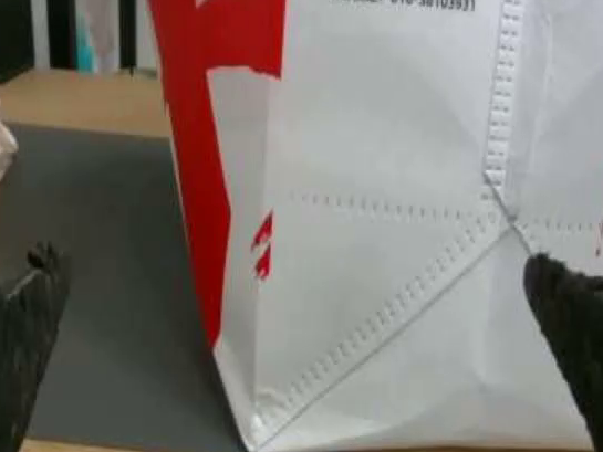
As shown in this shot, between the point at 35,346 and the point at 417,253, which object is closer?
the point at 35,346

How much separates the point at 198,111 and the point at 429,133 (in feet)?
0.334

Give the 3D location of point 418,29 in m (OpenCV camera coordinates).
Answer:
(0.045, -0.057, 0.219)

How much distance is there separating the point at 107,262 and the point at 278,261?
201mm

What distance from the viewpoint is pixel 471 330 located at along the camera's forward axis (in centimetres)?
25.0

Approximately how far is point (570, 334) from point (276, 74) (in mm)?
141

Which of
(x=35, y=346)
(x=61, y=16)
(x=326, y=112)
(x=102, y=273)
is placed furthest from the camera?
(x=61, y=16)

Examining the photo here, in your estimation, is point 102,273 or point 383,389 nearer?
point 383,389

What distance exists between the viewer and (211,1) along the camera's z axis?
229 millimetres

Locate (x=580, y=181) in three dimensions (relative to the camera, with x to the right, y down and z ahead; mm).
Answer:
(117, -14, 241)

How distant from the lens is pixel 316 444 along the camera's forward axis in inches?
9.85

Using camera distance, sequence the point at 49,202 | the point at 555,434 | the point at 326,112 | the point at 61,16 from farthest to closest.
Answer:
1. the point at 61,16
2. the point at 49,202
3. the point at 555,434
4. the point at 326,112

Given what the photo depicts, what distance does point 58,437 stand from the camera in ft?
0.816

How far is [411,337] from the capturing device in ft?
0.808

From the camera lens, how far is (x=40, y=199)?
44.8 centimetres

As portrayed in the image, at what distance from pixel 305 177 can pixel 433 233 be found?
58mm

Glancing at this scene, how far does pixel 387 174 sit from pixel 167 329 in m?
0.170

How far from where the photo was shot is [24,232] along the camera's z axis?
0.400 meters

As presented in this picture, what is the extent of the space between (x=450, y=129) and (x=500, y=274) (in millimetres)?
55

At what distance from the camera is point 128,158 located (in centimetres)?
55.0

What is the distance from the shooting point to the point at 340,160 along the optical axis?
228 mm

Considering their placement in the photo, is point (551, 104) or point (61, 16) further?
point (61, 16)

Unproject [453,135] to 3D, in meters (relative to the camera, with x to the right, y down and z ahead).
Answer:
(0.062, -0.027, 0.230)
